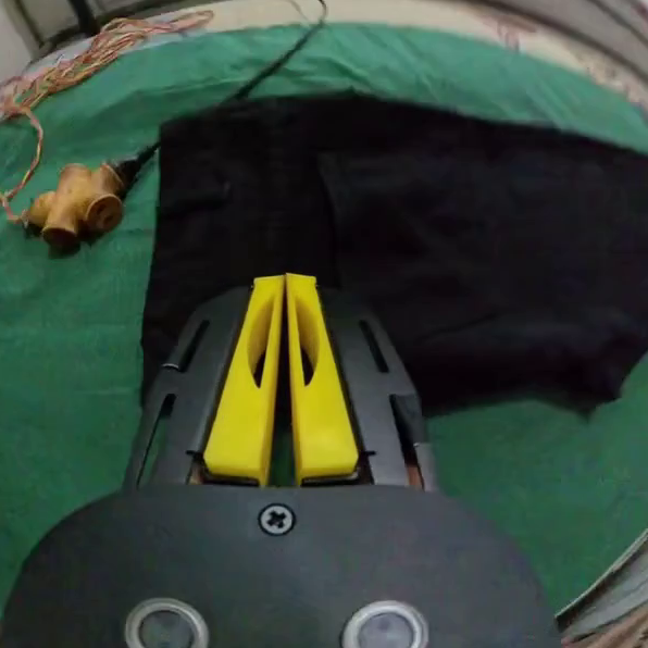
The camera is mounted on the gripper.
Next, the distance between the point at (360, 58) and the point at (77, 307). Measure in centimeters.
42.8
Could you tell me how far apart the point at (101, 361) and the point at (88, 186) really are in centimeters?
15.8
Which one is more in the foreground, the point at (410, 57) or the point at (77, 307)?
point at (77, 307)
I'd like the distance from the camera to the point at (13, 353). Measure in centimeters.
18.5
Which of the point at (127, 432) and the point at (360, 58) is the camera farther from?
point at (360, 58)
